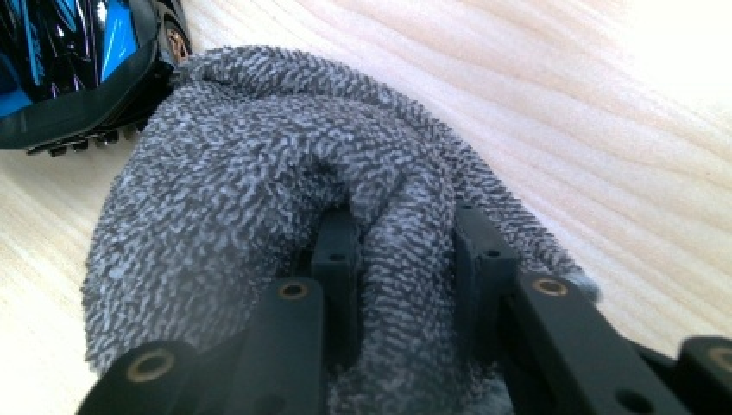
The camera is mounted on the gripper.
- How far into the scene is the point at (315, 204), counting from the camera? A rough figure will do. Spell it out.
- Eight centimetres.
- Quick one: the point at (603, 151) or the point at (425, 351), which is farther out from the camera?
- The point at (603, 151).
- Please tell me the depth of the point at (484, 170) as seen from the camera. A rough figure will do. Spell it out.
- Ten centimetres.
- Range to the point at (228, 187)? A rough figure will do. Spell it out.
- Eight centimetres.
